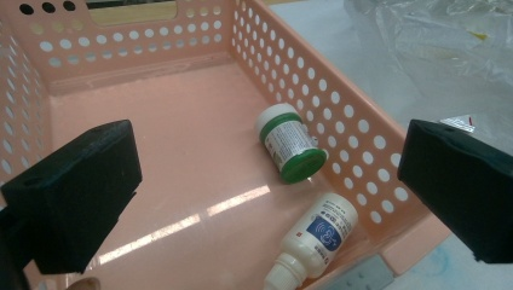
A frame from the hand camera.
Down or up in the picture: which way must the green-capped jar go to end up at the white dropper bottle? down
Is the green-capped jar skinnier than 5.1 cm? Write 1 for yes and 0 for no. 1
